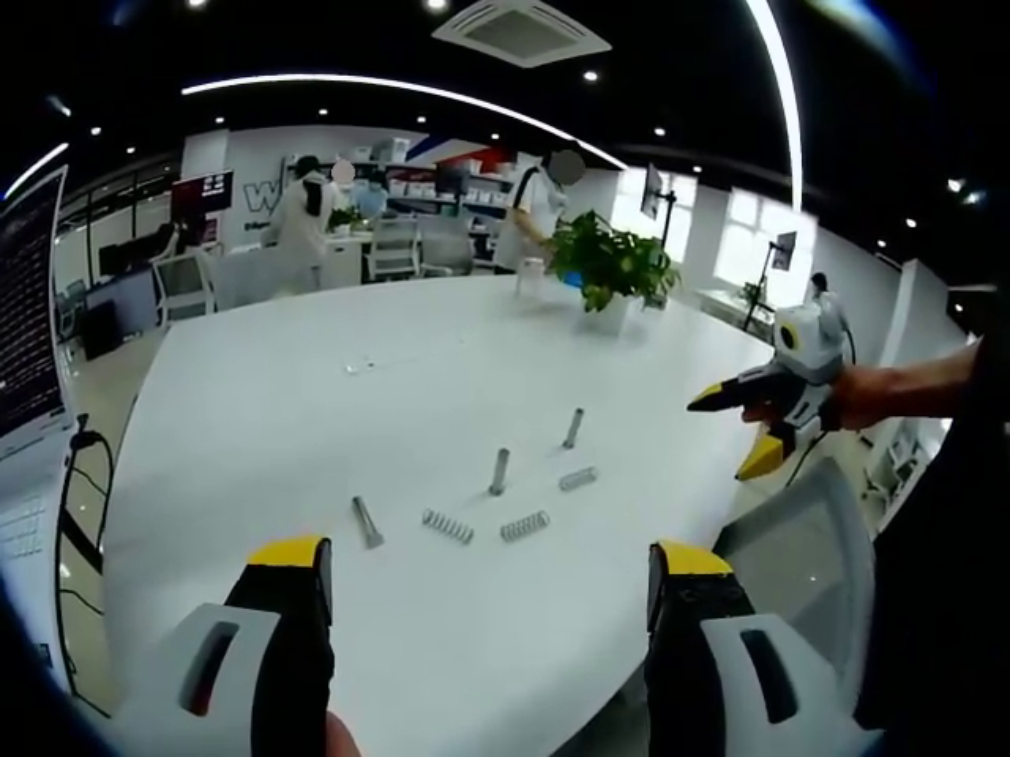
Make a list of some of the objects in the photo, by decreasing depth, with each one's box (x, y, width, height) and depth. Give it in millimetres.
1. black computer monitor: [436, 164, 34, 32]; 3591 mm
2. green potted plant: [740, 282, 27, 27]; 2961 mm
3. green potted plant: [327, 207, 34, 30]; 2957 mm
4. gray chair: [366, 218, 54, 63]; 2822 mm
5. gray chair: [418, 216, 55, 60]; 2272 mm
6. black computer monitor: [641, 164, 22, 57]; 1710 mm
7. green potted plant: [551, 211, 129, 119]; 783 mm
8. metal bolt: [489, 448, 21, 49]; 352 mm
9. metal spring: [500, 511, 49, 32]; 313 mm
10. metal spring: [421, 509, 54, 35]; 306 mm
11. metal bolt: [352, 495, 31, 54]; 281 mm

